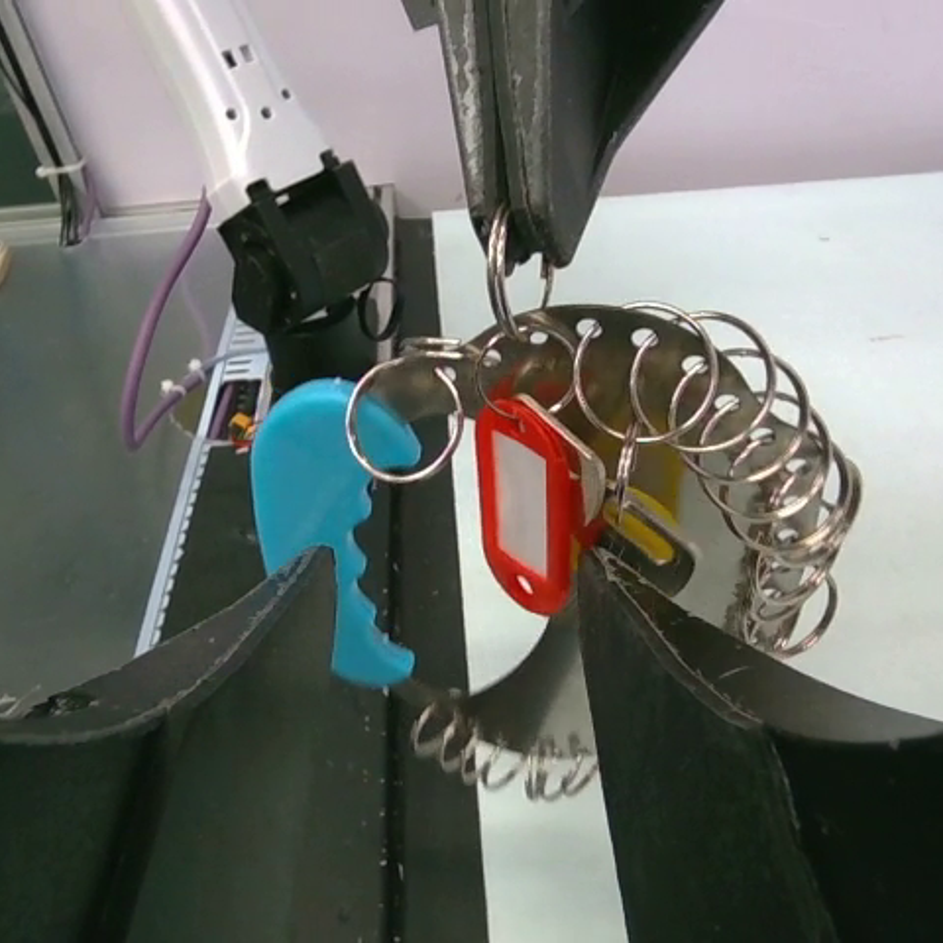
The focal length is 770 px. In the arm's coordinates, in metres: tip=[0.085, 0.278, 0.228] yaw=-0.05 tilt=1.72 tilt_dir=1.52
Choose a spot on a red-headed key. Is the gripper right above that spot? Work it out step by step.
Red-headed key: pixel (527, 476)
Spot straight below the gripper: (486, 930)
Offset right in the image ≈ 0.014 m
Offset up in the image ≈ 0.005 m
Image right, in the arm's axes = (cos(yaw), sin(yaw)) = (cos(-0.05), sin(-0.05)) = (0.999, -0.050)
Image up, in the arm's axes = (-sin(yaw), cos(yaw)) = (0.050, 0.999)
Move = offset right · image right + offset up · image up = 0.014 · (0.999, -0.050) + 0.005 · (0.050, 0.999) = (0.014, 0.004) m
New position = tip + move = (0.085, 0.278) + (0.014, 0.004) = (0.099, 0.282) m
Length of the move = √(0.014² + 0.004²) = 0.015 m
Lined up (within 0.02 m)? 0.015 < 0.02, so yes
